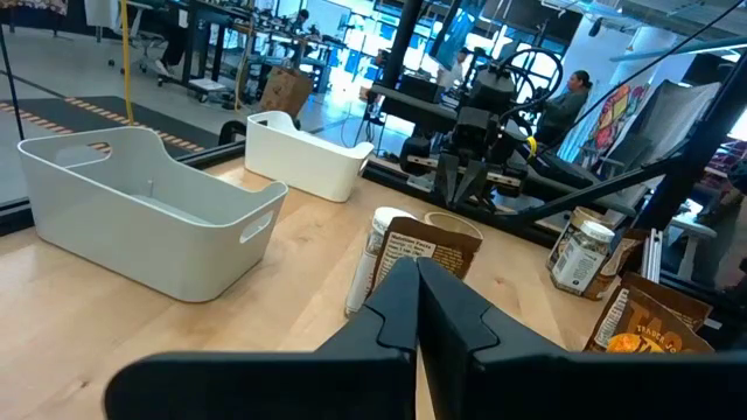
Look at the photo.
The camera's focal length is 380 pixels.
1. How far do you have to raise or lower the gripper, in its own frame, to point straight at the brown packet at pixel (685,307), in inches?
Move 5.7 in down.
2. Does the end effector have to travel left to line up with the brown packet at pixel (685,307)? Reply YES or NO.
NO
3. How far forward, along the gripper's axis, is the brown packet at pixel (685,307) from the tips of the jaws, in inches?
About 7.9 in along the axis.
